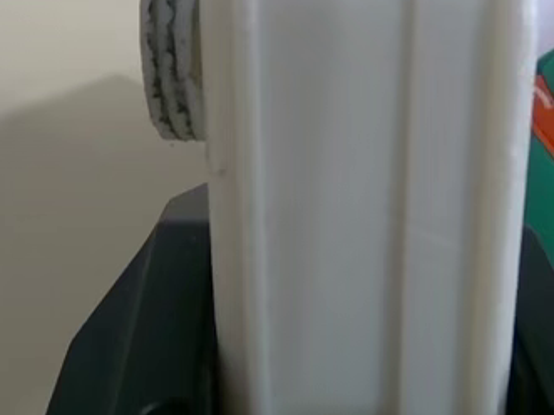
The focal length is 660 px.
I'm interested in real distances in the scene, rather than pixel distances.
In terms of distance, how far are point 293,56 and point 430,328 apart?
2.8 centimetres

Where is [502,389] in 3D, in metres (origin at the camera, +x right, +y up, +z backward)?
(0.021, -0.017, -0.062)

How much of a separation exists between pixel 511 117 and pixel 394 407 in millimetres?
28

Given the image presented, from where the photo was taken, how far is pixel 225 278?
61 millimetres

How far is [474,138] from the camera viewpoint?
59 mm

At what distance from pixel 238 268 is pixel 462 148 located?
2.3 centimetres

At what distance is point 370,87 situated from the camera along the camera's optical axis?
0.06 m

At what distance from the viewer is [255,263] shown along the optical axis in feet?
0.20

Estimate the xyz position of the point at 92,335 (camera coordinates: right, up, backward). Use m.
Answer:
(-0.017, -0.012, -0.063)

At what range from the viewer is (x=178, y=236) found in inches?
2.90

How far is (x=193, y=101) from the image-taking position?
66 mm

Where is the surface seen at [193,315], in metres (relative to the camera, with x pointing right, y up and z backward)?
(-0.008, -0.010, -0.064)

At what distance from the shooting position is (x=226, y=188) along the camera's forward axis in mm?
60

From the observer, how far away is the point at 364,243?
60 mm

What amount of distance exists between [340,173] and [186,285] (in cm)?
2.0

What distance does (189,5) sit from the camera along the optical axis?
2.58 inches

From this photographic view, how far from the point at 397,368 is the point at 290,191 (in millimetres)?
19
